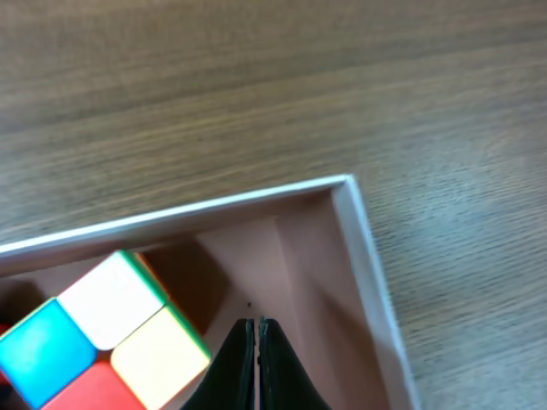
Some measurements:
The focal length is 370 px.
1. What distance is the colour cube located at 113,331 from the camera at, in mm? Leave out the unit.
117
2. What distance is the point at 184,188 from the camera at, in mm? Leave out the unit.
181
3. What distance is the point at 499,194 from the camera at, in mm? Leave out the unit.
218
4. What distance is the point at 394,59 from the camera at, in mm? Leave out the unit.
217
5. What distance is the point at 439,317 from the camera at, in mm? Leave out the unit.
199
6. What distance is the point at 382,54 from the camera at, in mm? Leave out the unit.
215
